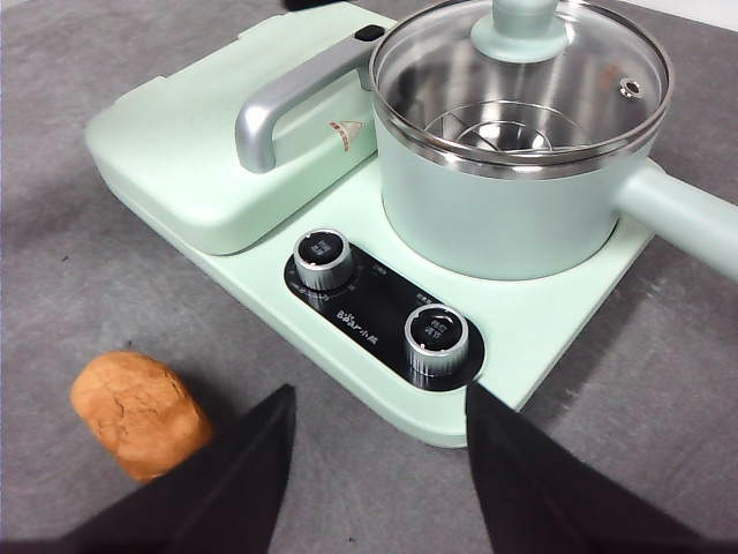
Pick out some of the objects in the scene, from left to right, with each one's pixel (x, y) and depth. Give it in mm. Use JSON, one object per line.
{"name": "orange bread roll", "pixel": [138, 409], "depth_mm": 281}
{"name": "light green electric cooker", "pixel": [438, 201], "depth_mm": 273}
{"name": "light green pot", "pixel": [487, 227], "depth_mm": 274}

